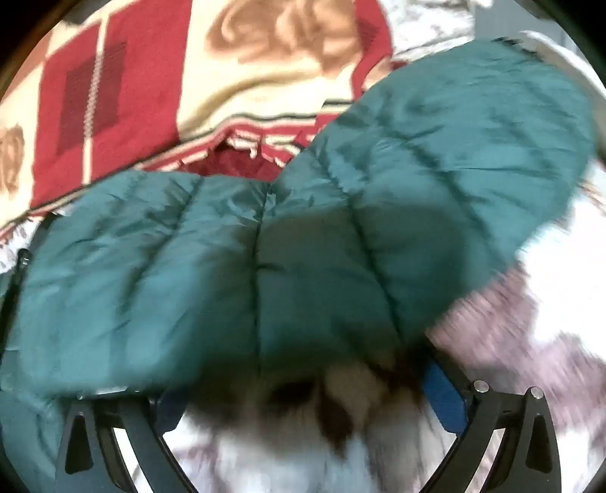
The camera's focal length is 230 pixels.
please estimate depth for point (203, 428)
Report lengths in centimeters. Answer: 8.0 centimeters
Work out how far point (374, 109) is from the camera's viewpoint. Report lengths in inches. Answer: 4.2 inches
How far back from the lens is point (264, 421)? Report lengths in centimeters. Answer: 8.5 centimeters
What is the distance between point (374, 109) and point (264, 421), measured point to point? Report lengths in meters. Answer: 0.168 meters
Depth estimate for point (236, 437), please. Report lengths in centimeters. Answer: 7.9 centimeters
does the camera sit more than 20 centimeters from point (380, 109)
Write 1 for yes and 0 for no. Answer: 0
